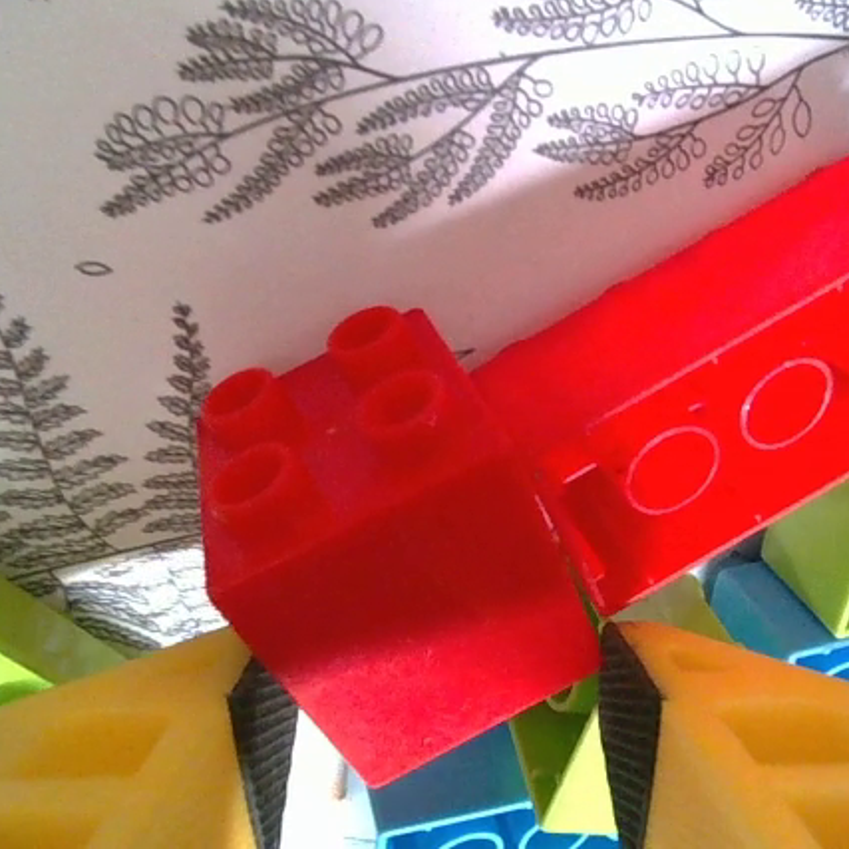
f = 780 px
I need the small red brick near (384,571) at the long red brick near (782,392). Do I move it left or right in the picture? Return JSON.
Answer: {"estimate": "right"}
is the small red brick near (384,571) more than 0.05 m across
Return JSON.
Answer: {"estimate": false}
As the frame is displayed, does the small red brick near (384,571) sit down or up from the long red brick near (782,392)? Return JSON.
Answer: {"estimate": "down"}
